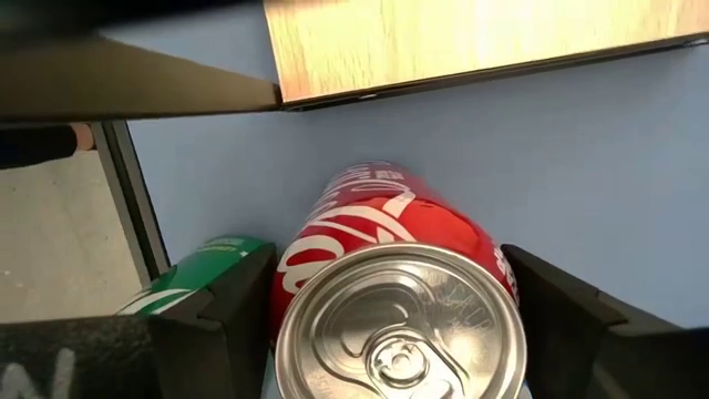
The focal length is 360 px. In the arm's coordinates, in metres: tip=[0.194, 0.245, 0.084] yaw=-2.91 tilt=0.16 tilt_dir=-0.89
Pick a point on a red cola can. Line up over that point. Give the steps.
Red cola can: at (387, 299)
Where the gripper would land: (394, 262)
Offset right in the picture ~ -0.003 m
Offset up in the picture ~ 0.007 m (measured parallel to the ground, though from here the point appears below the landing spot)
Picture right, in the arm's axes = (cos(yaw), sin(yaw)) = (cos(-2.91), sin(-2.91)) = (-0.973, -0.230)
Picture up, in the arm's axes = (-sin(yaw), cos(yaw)) = (0.230, -0.973)
Move = offset right * picture right + offset up * picture up = -0.003 * (-0.973, -0.230) + 0.007 * (0.230, -0.973) = (0.005, -0.006) m
Goal = tip + move = (0.194, 0.245) + (0.005, -0.006) = (0.199, 0.239) m
Length of the move = sqrt(0.005**2 + (-0.006)**2) = 0.008 m
Lined up to begin with (within 0.02 m)? 0.008 < 0.02, so yes
